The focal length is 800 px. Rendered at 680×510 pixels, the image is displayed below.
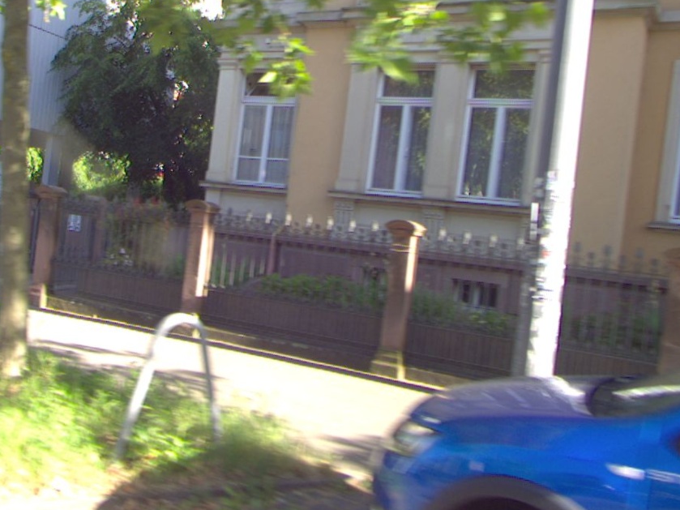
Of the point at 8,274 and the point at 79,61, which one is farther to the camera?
the point at 79,61

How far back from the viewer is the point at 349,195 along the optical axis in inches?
528

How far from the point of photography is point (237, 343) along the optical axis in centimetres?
1070

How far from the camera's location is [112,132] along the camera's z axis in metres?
24.9

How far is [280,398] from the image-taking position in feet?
24.9

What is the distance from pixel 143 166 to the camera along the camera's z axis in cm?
2558

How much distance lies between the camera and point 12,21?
18.2 feet

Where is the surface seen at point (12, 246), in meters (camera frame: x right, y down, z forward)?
(-2.37, -0.05, 5.56)

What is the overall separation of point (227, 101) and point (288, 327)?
568 centimetres

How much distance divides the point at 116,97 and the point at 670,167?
788 inches

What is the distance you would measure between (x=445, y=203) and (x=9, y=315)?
27.2 ft

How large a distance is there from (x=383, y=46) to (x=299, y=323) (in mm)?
7241

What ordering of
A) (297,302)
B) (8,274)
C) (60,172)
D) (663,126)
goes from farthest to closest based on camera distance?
(60,172)
(663,126)
(297,302)
(8,274)

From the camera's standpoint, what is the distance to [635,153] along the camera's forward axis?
12.4 metres

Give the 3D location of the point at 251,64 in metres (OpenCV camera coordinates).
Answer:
(-0.66, -1.36, 5.89)

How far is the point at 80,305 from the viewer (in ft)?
39.2

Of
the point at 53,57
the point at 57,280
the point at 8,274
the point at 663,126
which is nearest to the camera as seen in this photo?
the point at 8,274

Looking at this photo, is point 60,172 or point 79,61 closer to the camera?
point 79,61

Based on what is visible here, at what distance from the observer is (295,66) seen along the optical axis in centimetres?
589

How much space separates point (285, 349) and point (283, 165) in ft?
17.1

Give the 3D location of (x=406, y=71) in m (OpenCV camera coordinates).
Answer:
(0.30, -0.82, 3.77)

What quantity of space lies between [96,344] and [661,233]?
27.0 ft
